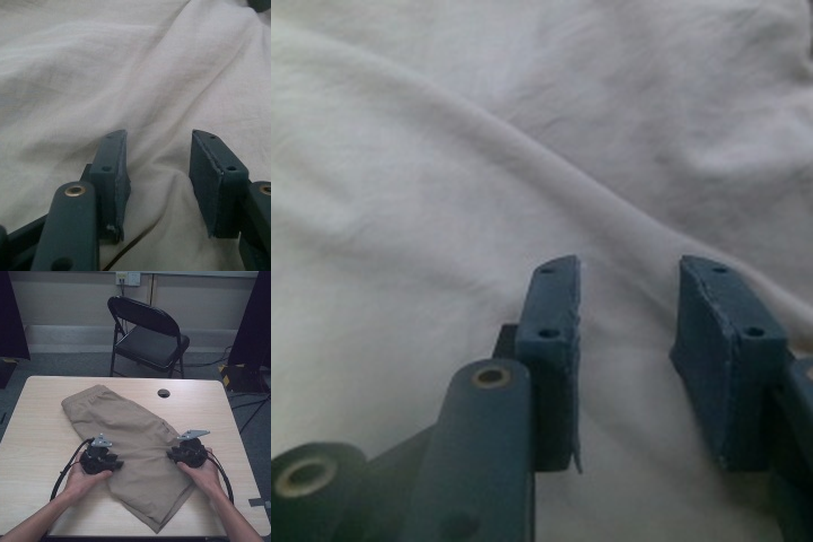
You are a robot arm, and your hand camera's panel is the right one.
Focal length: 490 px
Prompt: i need the depth for the spot at x=786, y=315
Response: 9.2 centimeters or so.

Prompt: How far do you reckon the spot at x=678, y=443 is from the fabric located at x=389, y=145?
Response: Estimated: 10.5 centimeters.

Prompt: i need the depth for the fabric located at x=389, y=145
Response: Approximately 13.6 centimeters.

Prompt: Does the spot at x=603, y=229 lie farther from the camera than the spot at x=678, y=443? (Y/N)
Response: Y

Prompt: How far back from the lens is the spot at x=599, y=421?
Response: It's 8.9 centimeters away.

Prompt: Find the depth of the spot at x=439, y=351.
Response: Approximately 10.1 centimeters.

